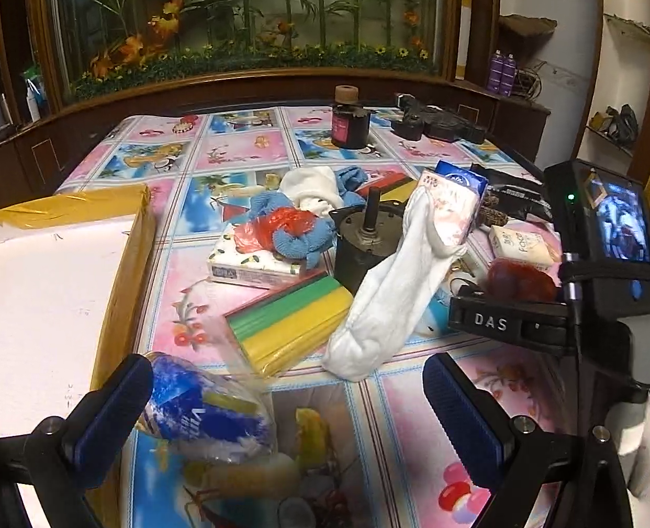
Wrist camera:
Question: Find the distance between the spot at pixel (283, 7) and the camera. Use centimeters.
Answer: 100.4 cm

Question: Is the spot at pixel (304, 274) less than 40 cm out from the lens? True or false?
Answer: true

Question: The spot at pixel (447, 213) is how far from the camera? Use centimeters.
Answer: 25.0 cm

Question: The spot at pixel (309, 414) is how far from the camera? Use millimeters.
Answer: 170 mm

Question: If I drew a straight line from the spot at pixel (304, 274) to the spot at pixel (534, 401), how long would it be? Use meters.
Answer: 0.192 m

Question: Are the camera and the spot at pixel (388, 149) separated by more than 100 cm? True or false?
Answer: false

